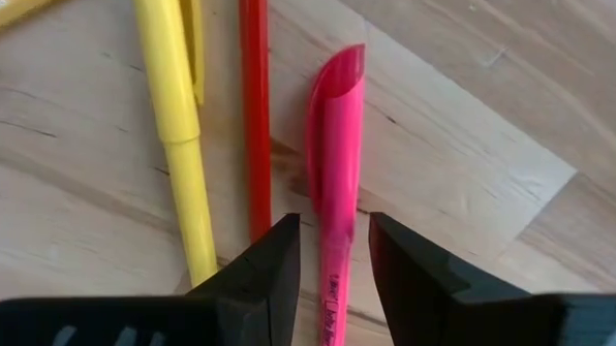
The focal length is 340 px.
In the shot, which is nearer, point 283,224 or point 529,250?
point 283,224

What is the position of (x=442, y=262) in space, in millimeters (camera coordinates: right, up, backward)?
(29, -19, -71)

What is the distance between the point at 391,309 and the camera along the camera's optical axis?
0.284 ft

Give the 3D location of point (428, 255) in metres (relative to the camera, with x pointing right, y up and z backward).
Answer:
(0.027, -0.018, -0.075)

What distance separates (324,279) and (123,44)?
0.097 meters

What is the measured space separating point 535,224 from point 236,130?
0.116 metres

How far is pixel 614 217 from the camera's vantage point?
5.06 inches

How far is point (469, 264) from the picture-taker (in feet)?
0.232

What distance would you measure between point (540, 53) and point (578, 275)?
96mm

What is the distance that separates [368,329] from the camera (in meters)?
0.140

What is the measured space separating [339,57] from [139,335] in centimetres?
8.3

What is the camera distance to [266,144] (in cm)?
10.5

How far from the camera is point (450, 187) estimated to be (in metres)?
0.117

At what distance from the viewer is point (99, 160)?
0.104m

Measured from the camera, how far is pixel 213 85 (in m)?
0.098

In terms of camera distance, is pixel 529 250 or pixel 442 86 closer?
pixel 442 86

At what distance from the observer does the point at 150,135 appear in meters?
0.103

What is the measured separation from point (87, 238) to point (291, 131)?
0.080 metres

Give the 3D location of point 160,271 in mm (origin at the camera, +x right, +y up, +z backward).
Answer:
(-54, -36, -121)

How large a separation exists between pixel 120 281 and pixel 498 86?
146mm
